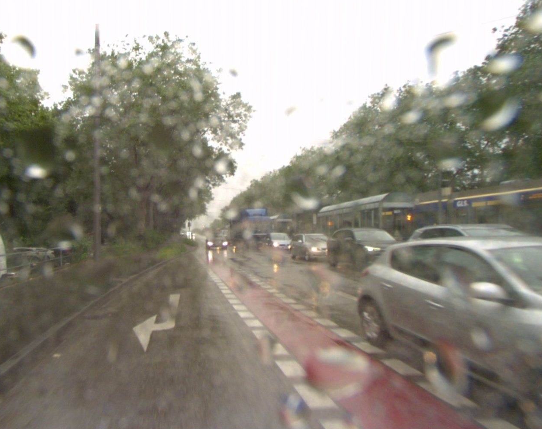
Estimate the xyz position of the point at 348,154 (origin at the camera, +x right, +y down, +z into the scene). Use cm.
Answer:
(959, -801, 5818)

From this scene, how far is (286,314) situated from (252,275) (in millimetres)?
7204

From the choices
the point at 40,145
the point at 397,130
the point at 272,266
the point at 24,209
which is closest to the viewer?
the point at 272,266

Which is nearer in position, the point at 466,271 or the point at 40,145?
the point at 466,271

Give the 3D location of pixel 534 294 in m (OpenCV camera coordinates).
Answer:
(2.52, 0.82, 4.65)

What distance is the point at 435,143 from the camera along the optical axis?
146 feet

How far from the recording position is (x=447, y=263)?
4.73m

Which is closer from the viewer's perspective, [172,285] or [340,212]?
[172,285]

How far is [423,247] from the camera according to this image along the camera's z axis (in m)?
12.1

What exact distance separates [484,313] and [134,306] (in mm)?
6947

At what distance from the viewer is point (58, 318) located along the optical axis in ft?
21.6

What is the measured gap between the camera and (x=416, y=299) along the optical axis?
4824 mm

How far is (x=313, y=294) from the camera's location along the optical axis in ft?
36.9

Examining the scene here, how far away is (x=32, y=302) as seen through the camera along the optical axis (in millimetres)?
7794

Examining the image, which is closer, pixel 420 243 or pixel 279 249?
pixel 420 243

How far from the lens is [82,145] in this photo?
29.5 metres

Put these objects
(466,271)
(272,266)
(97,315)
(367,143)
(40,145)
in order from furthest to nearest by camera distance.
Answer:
(367,143)
(40,145)
(272,266)
(97,315)
(466,271)

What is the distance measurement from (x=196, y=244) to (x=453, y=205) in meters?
30.9

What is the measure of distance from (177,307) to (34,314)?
3.14 meters

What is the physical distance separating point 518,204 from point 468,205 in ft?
8.20

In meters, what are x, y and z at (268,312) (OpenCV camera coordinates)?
(-0.14, 2.12, 8.56)

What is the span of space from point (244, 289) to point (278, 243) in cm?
1697

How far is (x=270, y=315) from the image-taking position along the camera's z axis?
27.0 feet
